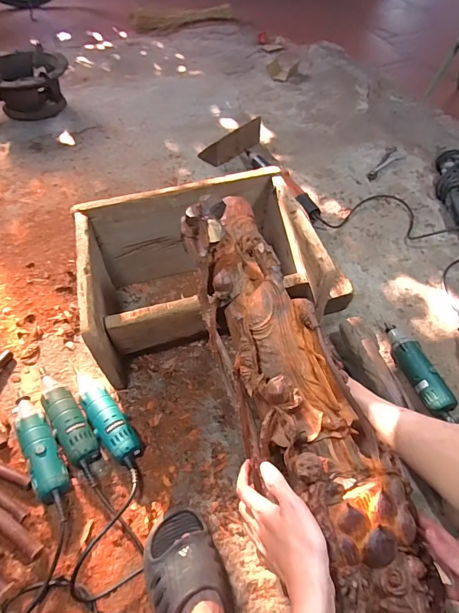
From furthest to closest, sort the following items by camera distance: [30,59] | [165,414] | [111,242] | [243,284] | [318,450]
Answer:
1. [30,59]
2. [111,242]
3. [165,414]
4. [243,284]
5. [318,450]

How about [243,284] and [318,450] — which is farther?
[243,284]

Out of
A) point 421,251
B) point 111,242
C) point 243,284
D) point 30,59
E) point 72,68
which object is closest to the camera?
point 243,284

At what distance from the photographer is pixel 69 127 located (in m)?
1.349

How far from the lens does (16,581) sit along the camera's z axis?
544 mm

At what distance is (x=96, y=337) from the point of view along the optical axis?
584 mm

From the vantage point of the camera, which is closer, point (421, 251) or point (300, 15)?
point (421, 251)

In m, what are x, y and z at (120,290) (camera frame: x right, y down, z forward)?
(-0.262, -0.038, 0.904)

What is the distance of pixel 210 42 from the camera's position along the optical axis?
1885 millimetres

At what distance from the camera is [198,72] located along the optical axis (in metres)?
1.606

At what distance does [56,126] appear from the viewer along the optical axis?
1.348m

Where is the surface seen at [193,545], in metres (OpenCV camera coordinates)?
(-0.052, 0.344, 0.541)

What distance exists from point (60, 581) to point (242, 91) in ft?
5.247

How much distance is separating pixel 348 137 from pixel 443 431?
1.101m

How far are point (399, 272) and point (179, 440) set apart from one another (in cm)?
65.8

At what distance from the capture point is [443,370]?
78.2cm

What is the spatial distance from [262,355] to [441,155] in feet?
3.359

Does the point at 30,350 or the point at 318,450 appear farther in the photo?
the point at 30,350

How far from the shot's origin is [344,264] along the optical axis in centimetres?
94.2

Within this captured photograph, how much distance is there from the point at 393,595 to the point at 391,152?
121.5cm

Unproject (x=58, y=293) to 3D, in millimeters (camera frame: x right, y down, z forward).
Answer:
(-412, -32, 906)

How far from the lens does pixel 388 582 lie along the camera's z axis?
0.395 m

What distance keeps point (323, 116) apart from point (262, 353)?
47.02 inches
